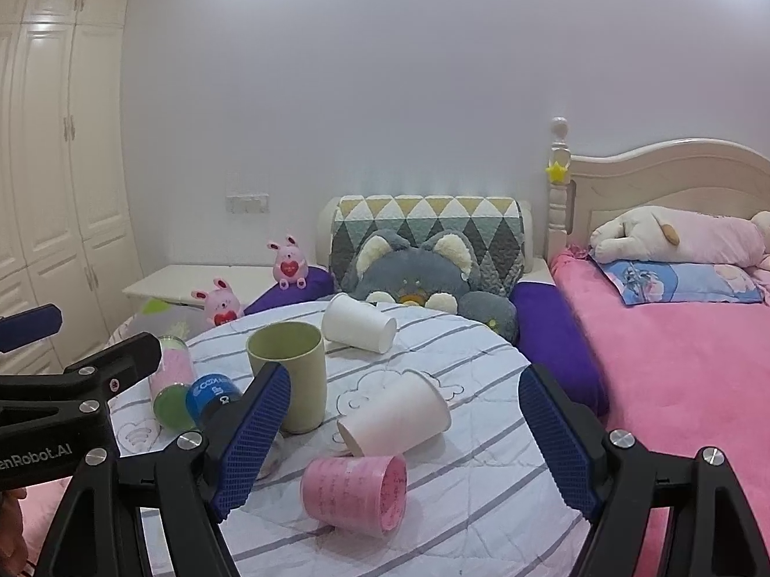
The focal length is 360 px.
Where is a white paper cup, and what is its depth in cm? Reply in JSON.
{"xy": [355, 323], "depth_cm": 47.2}
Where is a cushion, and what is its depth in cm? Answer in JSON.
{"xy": [640, 282], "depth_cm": 88.5}
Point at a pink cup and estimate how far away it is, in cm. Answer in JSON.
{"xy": [358, 494], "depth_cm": 21.2}
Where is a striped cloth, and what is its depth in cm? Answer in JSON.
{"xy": [484, 549], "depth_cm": 20.4}
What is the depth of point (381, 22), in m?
1.10
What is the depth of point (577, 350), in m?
0.69
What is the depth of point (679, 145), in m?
1.02
